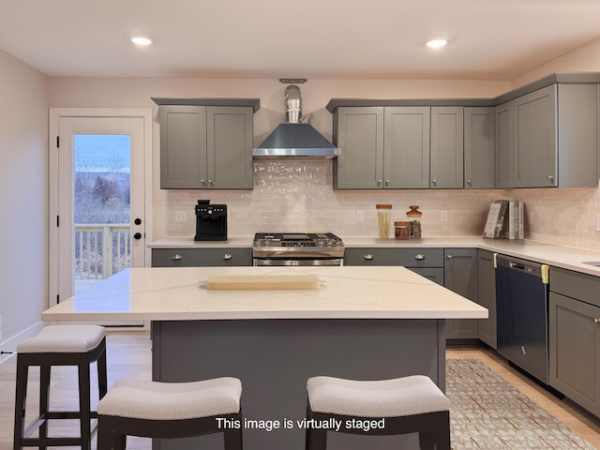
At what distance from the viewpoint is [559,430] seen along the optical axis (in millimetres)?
2822

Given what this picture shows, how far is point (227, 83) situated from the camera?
16.4ft

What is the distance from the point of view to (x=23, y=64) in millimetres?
4449

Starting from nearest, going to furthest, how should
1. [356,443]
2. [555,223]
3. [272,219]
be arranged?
[356,443]
[555,223]
[272,219]

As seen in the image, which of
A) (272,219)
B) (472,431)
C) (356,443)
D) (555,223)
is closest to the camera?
(356,443)

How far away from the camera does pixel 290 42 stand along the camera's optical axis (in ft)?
12.8

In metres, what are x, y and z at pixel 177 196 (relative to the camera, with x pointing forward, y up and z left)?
(5.02, 0.29, 1.23)

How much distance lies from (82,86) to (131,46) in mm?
1271

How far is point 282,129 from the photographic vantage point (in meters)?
4.64

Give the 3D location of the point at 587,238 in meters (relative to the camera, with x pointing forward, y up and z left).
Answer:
(3.84, -0.10, -2.21)

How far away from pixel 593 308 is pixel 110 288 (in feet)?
8.43

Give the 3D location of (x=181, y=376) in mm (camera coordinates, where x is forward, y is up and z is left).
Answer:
(2012, -610, 477)

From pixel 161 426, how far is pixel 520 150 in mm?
3800

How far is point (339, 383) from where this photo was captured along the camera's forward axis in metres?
1.61

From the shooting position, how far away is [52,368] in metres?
3.81

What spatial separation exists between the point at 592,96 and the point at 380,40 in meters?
1.60

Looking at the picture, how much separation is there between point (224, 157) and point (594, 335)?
325 cm

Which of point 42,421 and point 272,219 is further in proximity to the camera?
point 272,219

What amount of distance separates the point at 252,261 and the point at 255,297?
233cm

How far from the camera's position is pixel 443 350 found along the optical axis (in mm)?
2055

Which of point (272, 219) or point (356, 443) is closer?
point (356, 443)

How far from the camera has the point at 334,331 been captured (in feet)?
6.68

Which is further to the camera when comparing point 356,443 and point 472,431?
point 472,431
